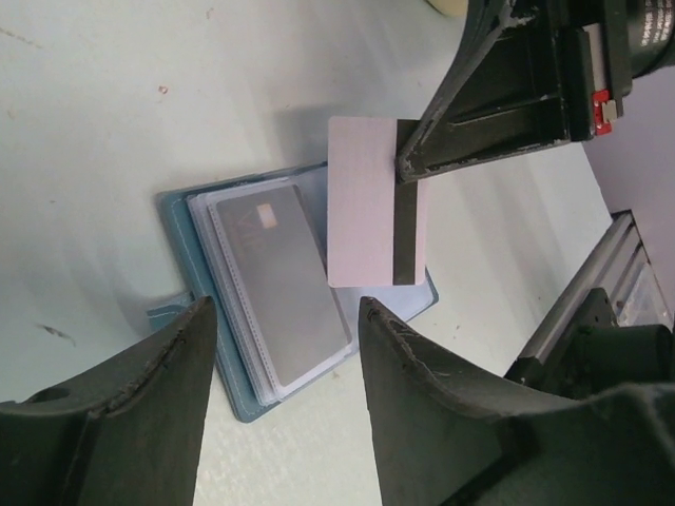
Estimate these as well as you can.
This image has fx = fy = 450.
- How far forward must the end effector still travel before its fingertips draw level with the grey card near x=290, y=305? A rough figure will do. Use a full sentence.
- To be level with the grey card near x=290, y=305, the gripper must still advance 3 cm.
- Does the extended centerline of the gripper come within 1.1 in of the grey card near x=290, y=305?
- No
